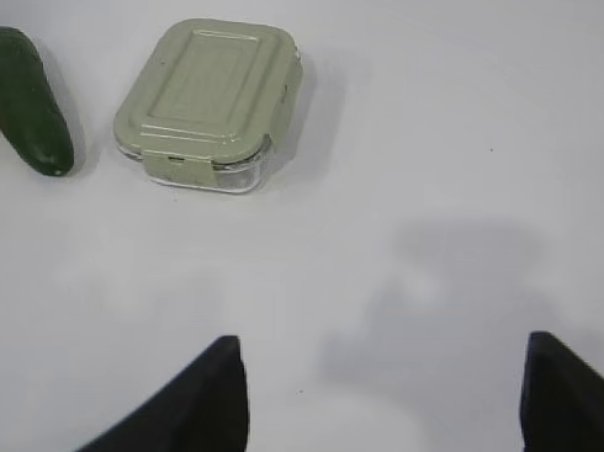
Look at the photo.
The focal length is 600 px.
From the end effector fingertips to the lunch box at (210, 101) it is 33.2 cm.
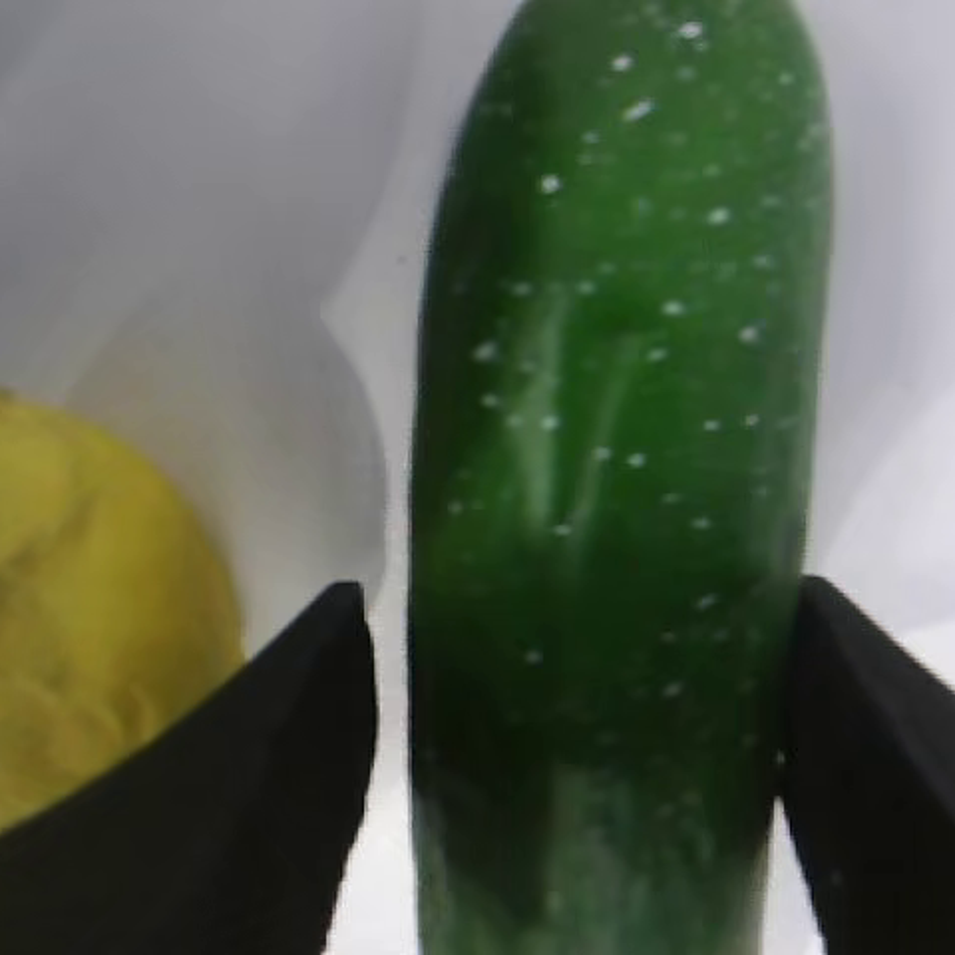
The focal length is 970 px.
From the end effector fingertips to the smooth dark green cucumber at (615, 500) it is 3.6 cm.
